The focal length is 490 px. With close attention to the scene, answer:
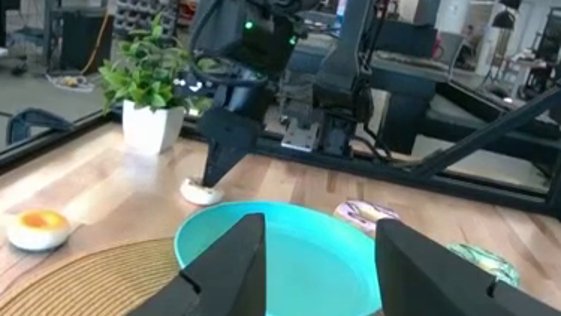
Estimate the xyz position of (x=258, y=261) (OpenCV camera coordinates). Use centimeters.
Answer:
(-0.4, 1.8, 8.4)

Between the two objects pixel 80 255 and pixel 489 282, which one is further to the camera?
pixel 80 255

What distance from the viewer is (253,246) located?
0.09 metres

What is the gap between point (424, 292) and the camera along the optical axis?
0.260 feet

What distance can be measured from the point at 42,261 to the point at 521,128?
701mm

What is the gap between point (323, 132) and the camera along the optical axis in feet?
2.66

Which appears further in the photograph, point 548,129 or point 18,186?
point 548,129

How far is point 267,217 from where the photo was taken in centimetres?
55.4

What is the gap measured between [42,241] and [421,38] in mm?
941

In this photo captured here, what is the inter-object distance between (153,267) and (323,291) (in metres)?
0.16

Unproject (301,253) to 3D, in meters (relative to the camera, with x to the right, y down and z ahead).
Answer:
(0.022, 0.102, 0.516)

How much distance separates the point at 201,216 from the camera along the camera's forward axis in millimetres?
493

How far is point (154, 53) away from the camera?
2.225ft

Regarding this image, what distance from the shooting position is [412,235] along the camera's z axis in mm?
94

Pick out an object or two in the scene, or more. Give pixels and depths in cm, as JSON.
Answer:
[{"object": "cream donut", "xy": [199, 192], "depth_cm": 59.8}]

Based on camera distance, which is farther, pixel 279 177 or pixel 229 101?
pixel 279 177

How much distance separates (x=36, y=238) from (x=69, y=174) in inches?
6.80

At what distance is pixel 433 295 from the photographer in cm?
7.6
